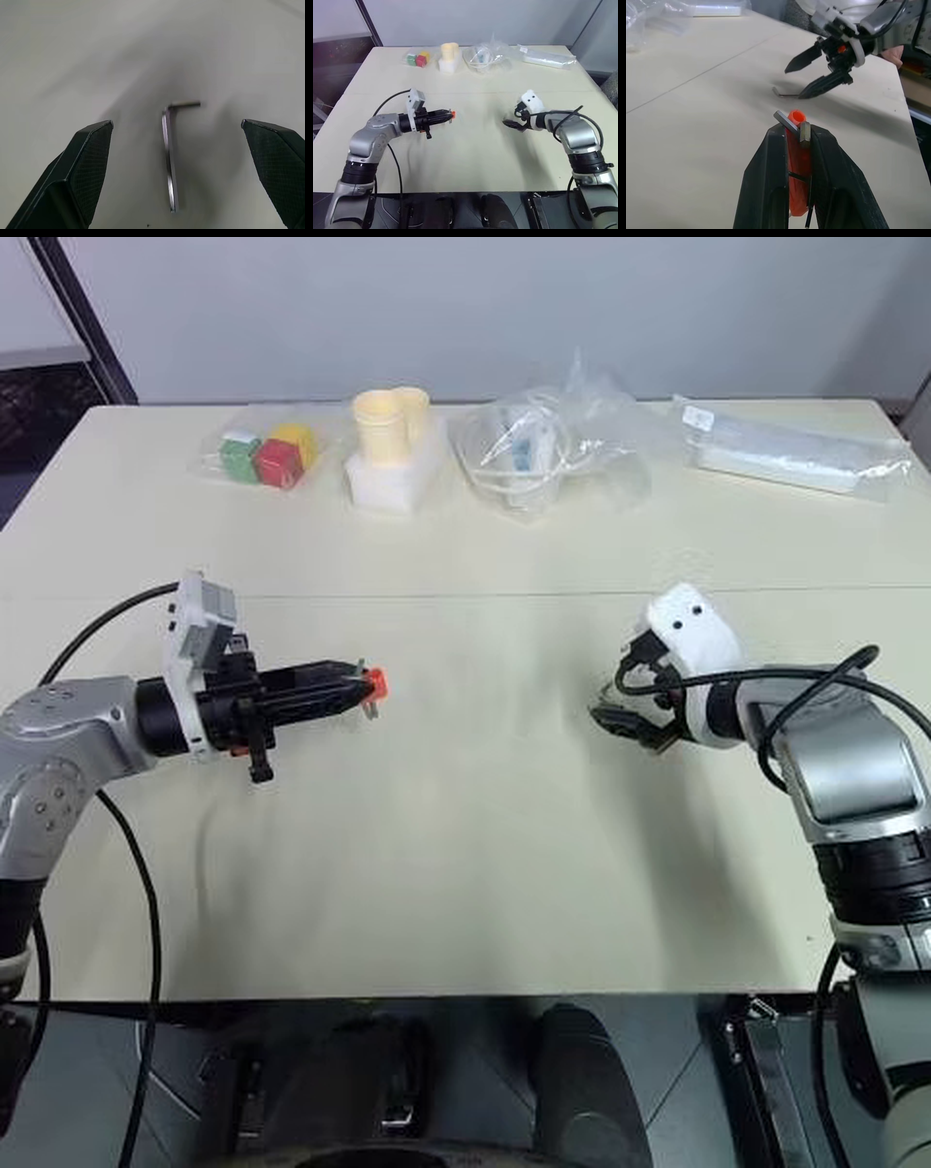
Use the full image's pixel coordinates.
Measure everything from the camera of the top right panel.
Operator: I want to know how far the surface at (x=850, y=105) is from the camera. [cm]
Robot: 36.1 centimetres.
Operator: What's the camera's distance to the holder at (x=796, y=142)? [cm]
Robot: 8.6 centimetres.
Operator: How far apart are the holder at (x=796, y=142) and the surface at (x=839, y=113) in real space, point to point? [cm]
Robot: 26.1 centimetres.
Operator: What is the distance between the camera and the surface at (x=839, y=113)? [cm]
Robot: 32.8 centimetres.
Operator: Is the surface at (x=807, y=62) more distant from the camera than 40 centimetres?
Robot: No.
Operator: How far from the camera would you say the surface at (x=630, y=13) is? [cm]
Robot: 33.7 centimetres.
